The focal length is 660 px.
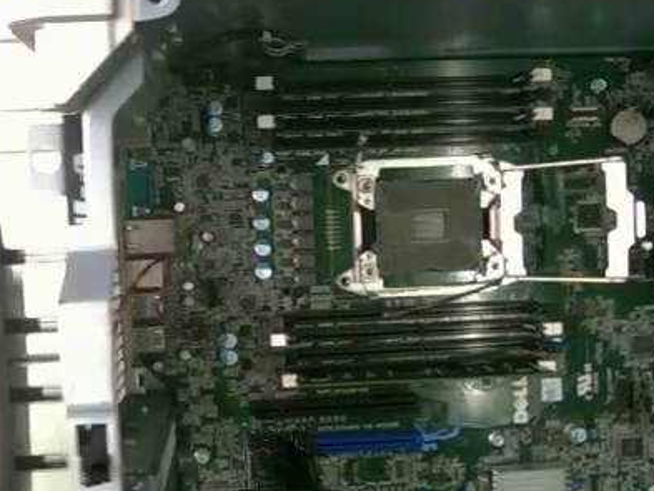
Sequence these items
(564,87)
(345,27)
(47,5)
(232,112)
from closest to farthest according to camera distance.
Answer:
(47,5) → (345,27) → (232,112) → (564,87)

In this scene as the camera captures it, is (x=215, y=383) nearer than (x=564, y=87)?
Yes

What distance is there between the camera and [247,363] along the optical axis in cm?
35.6

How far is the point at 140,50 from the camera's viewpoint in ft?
0.71

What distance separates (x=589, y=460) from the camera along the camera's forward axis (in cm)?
38.7

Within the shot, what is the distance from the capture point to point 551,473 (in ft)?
1.24

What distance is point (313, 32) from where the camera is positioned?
30.3 cm

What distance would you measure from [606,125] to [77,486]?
1.078 feet

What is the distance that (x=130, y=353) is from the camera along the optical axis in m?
0.32

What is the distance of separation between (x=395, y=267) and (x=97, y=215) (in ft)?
0.63

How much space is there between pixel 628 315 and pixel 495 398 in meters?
0.09

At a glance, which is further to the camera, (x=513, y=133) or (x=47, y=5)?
(x=513, y=133)

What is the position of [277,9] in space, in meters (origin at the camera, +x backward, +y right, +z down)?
(-0.254, -0.020, -0.092)

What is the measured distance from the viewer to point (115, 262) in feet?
0.70

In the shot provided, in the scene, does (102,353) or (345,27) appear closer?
(102,353)

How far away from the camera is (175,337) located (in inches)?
13.74

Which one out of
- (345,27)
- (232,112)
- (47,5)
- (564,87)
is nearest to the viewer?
(47,5)

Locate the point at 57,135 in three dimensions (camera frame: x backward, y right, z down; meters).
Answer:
(-0.212, -0.091, -0.037)

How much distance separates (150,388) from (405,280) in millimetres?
150

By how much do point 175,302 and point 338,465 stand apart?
12.8 centimetres

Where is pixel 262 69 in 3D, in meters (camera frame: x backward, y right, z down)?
(-0.344, -0.035, -0.093)

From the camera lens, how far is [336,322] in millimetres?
362

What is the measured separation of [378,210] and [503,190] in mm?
68
